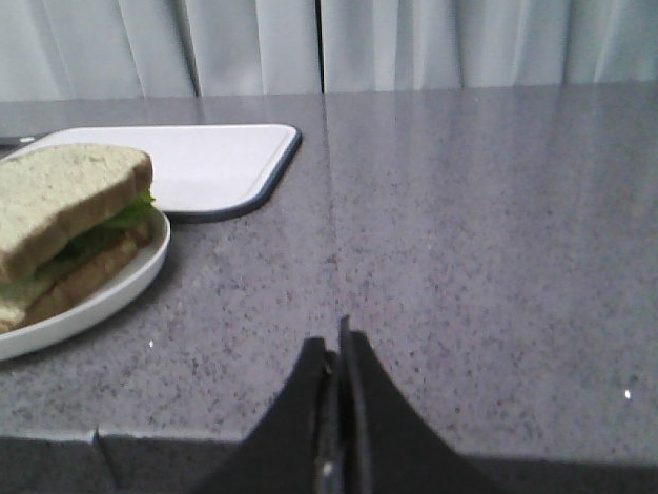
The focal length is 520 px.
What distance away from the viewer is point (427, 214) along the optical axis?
0.39 meters

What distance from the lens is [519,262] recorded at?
1.064 feet

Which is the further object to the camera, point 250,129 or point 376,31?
point 376,31

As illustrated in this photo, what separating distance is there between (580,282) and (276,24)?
583 millimetres

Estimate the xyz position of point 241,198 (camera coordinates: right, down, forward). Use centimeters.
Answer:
(-7.1, -4.0, 41.8)

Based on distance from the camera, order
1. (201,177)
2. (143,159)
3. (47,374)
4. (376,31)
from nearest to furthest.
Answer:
(47,374) < (143,159) < (201,177) < (376,31)

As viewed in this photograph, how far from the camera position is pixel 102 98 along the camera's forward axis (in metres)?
0.81

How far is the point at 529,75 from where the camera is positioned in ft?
2.37

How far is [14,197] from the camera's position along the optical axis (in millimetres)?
298

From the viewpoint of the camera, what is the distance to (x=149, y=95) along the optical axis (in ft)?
2.62

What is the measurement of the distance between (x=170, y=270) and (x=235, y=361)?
4.20 inches

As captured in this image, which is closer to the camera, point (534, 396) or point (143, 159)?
point (534, 396)

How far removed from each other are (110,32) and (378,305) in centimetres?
67.6

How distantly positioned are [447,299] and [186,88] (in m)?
0.63

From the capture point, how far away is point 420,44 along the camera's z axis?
715 mm

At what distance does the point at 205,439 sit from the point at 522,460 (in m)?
0.13

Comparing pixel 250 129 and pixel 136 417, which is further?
pixel 250 129

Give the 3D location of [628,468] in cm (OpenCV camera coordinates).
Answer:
(11.2, 8.3, 19.8)

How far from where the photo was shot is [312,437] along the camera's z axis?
76 mm

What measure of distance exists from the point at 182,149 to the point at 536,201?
0.35m

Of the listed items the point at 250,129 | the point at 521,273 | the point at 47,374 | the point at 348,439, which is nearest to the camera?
the point at 348,439

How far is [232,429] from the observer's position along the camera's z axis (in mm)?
222

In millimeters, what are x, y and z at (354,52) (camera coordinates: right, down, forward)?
(37, -279, 738)
